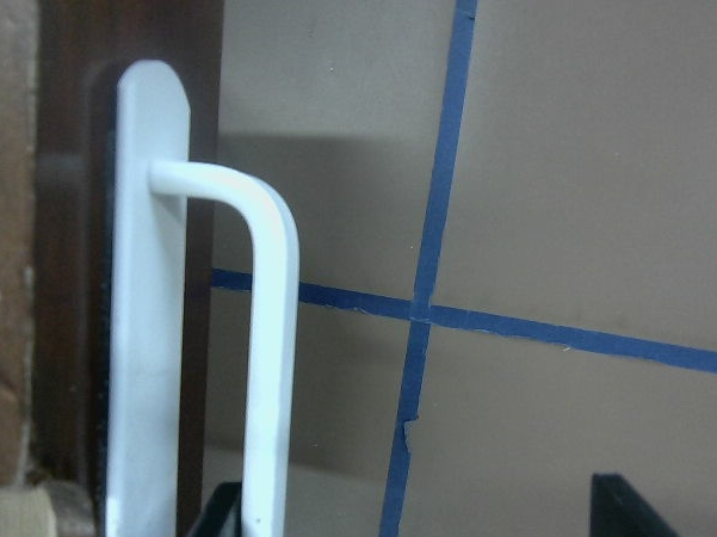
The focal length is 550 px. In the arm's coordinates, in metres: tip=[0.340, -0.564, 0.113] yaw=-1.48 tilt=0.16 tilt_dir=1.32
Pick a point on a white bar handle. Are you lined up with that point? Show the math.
White bar handle: pixel (155, 179)
Going straight down, the gripper lands at: (438, 396)
Gap right in the image: about -0.057 m
Gap up in the image: about 0.087 m
Image right, in the arm's axes = (cos(yaw), sin(yaw)) = (cos(-1.48), sin(-1.48)) = (0.091, -0.996)
Image up, in the arm's axes = (-sin(yaw), cos(yaw)) = (0.996, 0.091)
Move = gap right * image right + gap up * image up = -0.057 * (0.091, -0.996) + 0.087 * (0.996, 0.091) = (0.081, 0.065) m
New position = tip + move = (0.340, -0.564) + (0.081, 0.065) = (0.421, -0.499) m
Distance to move = sqrt(0.081^2 + 0.065^2) = 0.104 m
Lined up (within 0.02 m)? 0.104 >= 0.02, so no
